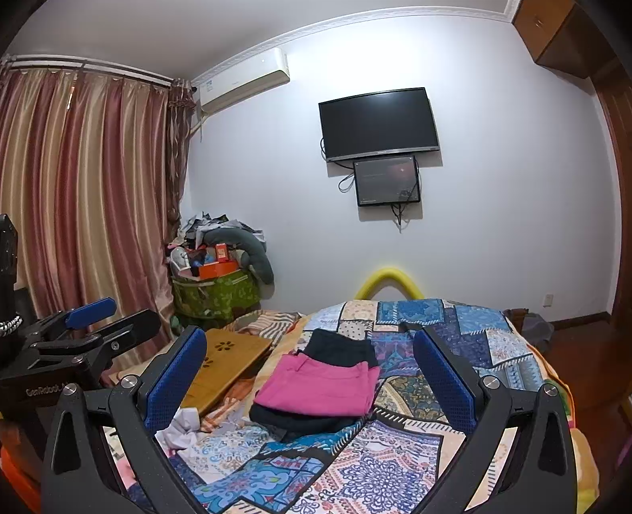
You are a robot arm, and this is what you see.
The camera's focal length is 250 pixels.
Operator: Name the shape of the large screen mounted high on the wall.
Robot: Rectangular
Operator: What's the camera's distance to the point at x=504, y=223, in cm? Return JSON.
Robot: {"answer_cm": 125.5}
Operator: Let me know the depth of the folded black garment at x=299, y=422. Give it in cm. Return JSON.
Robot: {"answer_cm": 42.9}
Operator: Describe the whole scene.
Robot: This is a bedroom seen past black robot arms with blue pads. A bed with a patterned cover has a small stack of clothes on it, beside a wooden board. Behind it are a pale wall with mounted electronics, striped curtains and a heaped pile of belongings in the corner.
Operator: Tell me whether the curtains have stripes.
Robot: Yes, they do.
